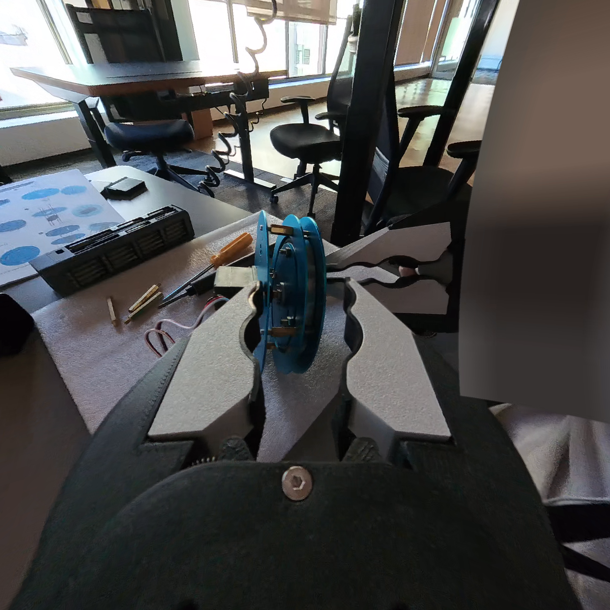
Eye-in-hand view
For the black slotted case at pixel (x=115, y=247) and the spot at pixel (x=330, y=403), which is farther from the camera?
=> the black slotted case at pixel (x=115, y=247)
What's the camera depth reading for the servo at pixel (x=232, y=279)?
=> 177 millimetres
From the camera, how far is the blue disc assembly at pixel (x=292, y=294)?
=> 156 millimetres
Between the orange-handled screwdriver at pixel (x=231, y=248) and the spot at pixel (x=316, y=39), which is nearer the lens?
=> the orange-handled screwdriver at pixel (x=231, y=248)
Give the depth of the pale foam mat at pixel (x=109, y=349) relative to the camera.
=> 232 millimetres
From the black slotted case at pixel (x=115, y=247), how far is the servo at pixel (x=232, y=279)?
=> 210 millimetres
